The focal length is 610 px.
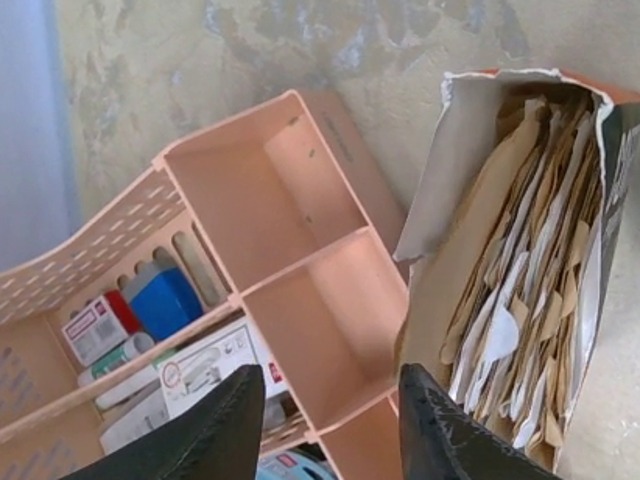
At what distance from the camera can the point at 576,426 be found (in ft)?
1.066

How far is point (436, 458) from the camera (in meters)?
0.087

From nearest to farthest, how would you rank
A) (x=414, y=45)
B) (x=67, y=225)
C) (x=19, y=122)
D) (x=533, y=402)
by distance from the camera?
(x=533, y=402) → (x=414, y=45) → (x=19, y=122) → (x=67, y=225)

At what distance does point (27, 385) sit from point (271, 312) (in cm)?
26.1

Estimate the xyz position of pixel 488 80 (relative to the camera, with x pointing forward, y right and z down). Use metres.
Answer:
(0.198, 0.055, -0.052)

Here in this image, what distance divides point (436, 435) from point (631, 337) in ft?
0.827

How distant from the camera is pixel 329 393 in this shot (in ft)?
1.056

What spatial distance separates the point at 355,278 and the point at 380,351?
0.148ft

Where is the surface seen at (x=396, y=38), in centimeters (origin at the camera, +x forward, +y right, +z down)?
(33.5, 4.2, -11.0)

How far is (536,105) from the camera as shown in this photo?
0.779 ft

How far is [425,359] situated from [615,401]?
0.165 m

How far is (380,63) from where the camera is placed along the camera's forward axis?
34.3cm

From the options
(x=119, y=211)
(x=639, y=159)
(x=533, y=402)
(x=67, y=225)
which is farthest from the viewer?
(x=67, y=225)

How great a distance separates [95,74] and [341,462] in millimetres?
323

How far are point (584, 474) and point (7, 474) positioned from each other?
0.387 m

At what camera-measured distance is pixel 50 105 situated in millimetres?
486

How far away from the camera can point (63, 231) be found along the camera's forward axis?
20.46 inches

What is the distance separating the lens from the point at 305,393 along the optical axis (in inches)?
12.21

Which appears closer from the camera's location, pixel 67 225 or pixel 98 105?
pixel 98 105

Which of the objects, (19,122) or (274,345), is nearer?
(274,345)

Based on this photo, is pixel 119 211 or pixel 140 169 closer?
pixel 119 211

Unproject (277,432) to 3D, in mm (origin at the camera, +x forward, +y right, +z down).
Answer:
(367, -26, 118)

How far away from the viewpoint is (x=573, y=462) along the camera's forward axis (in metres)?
0.329
